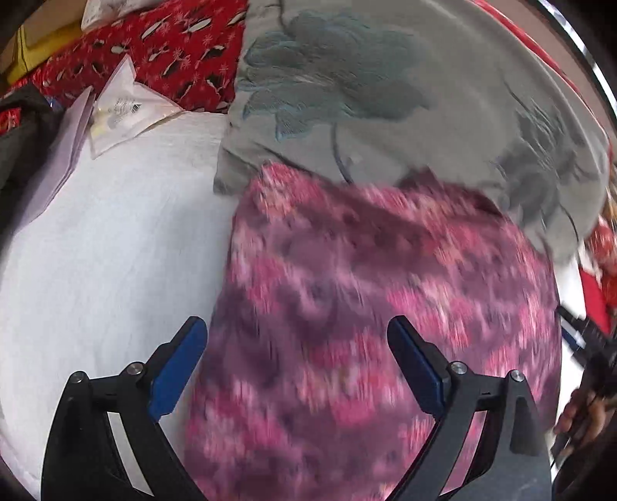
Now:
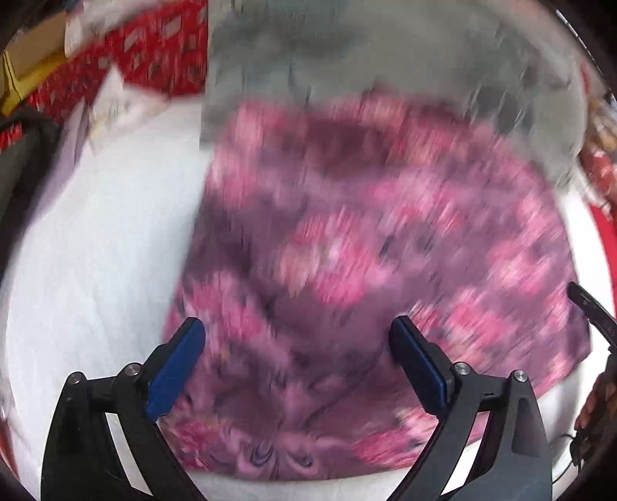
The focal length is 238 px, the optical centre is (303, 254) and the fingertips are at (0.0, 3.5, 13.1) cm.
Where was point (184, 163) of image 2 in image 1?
[196, 203]
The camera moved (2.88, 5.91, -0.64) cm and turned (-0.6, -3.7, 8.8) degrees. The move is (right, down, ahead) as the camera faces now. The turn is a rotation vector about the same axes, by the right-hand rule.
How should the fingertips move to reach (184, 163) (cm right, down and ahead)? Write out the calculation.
Match in image 1: (196, 203)
Lens distortion: too large to triangulate
Estimated depth ≈ 21.9 cm
Right of the camera ≈ -12.7 cm
Down from the camera ≈ -9.8 cm
From the fingertips = (right, down, depth) − fingertips = (-12.7, -9.8, 21.9) − (0.0, 3.5, 13.1) = (-12.7, -13.3, 8.8) cm
Would the fingertips close on that exact spot? no
